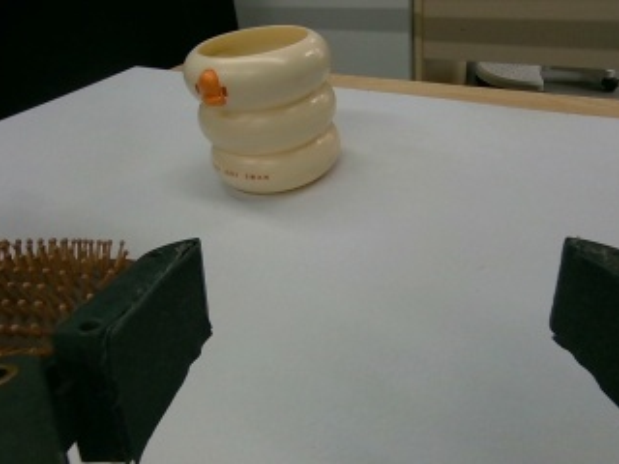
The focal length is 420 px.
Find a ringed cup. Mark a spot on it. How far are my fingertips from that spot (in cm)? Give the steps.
Where the fingertips would meet: at (376, 263), depth ≈ 11.2 cm
Ringed cup: at (264, 103), depth ≈ 26.8 cm
Ahead = object depth − fingertip depth = 26.8 − 11.2 = 15.6 cm
Right of the fingertips ≈ -5.9 cm
Down from the fingertips ≈ -9.1 cm
Total distance = √(ahead² + right² + down²) = √(15.6² + (-5.9)² + (-9.1)²) = 19.0 cm
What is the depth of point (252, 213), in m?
0.301
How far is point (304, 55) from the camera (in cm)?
27.0
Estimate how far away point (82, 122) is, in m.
0.482
